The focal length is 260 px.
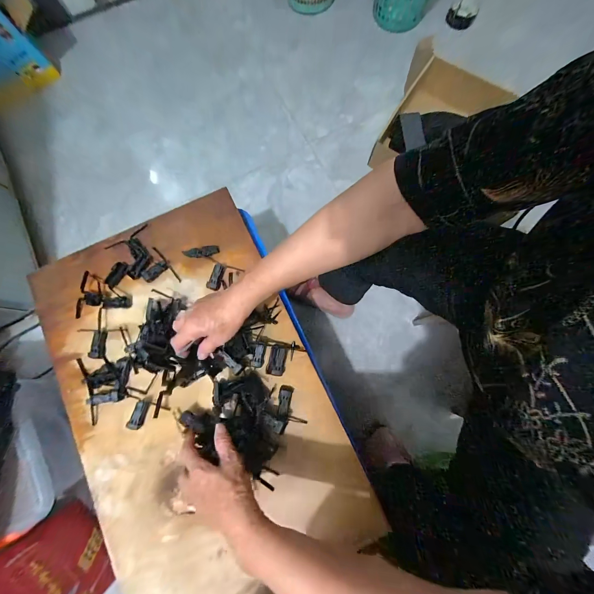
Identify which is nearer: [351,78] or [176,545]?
[176,545]

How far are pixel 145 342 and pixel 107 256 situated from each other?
0.183 metres

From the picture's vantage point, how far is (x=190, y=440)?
37.0 cm

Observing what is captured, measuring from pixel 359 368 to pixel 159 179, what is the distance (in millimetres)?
907

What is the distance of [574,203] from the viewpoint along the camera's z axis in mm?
223

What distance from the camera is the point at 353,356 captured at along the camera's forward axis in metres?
0.757

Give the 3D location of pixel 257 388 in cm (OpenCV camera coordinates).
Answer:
(-6.5, 15.2, 43.2)

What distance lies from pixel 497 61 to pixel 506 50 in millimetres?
33

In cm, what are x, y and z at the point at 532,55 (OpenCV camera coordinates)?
(82.2, -84.3, 90.5)

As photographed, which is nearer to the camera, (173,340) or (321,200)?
(173,340)

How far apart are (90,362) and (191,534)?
0.319 metres

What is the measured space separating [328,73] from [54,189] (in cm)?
113.2

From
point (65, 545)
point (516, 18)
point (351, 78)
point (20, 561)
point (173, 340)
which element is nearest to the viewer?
point (173, 340)

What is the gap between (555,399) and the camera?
21.8 cm

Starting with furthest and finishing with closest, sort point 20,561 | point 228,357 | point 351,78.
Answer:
point 351,78, point 20,561, point 228,357

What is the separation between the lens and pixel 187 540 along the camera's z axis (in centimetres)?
39.1

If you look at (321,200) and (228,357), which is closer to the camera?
(228,357)

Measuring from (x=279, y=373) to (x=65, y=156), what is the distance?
35.70 inches

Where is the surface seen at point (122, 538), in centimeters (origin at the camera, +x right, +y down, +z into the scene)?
(-25.8, 35.9, 38.5)

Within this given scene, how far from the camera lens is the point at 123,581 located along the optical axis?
373 millimetres

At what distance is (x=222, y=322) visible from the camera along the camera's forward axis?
1.111 ft

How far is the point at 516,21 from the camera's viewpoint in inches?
33.14

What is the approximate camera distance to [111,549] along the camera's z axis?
0.386 meters
